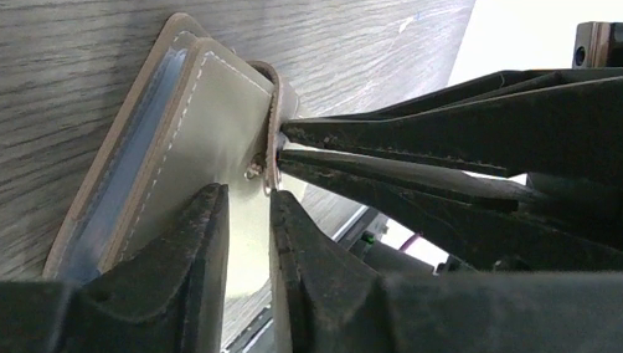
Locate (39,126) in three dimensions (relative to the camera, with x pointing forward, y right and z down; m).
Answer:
(0.106, -0.057, -0.010)

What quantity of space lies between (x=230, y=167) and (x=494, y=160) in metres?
0.07

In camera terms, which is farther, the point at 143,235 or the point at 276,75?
the point at 276,75

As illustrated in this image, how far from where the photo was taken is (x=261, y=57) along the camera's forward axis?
0.603 feet

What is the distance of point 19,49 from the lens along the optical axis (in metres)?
0.09

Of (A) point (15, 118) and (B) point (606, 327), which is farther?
(A) point (15, 118)

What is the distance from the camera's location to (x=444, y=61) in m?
0.54

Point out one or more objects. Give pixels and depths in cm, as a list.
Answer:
- pale blue strip [116, 192]: 12.3 cm
- card holder [207, 124]: 12.8 cm

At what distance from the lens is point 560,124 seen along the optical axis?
4.38 inches

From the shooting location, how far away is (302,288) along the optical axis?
0.258 ft

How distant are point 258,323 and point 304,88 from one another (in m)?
0.14

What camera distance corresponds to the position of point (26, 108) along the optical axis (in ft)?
0.33

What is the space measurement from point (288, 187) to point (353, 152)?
47mm

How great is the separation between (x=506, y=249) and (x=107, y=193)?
9.1cm

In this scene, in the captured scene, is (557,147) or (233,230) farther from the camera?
(233,230)

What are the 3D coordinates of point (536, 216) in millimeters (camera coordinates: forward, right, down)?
(122, 48, 8)

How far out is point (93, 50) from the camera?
0.365ft

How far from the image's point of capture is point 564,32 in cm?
59.1
